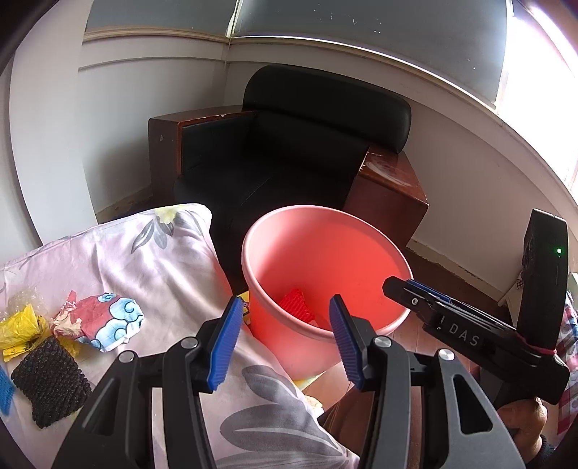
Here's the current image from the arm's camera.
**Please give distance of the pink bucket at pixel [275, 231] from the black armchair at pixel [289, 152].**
~70 cm

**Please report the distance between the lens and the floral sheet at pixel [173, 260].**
~25 cm

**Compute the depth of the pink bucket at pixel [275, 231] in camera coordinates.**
~32 cm

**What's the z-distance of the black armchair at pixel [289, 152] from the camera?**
~91 cm

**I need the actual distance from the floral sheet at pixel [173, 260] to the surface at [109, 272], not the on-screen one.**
~9 cm

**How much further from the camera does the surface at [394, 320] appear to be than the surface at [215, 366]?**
~16 cm

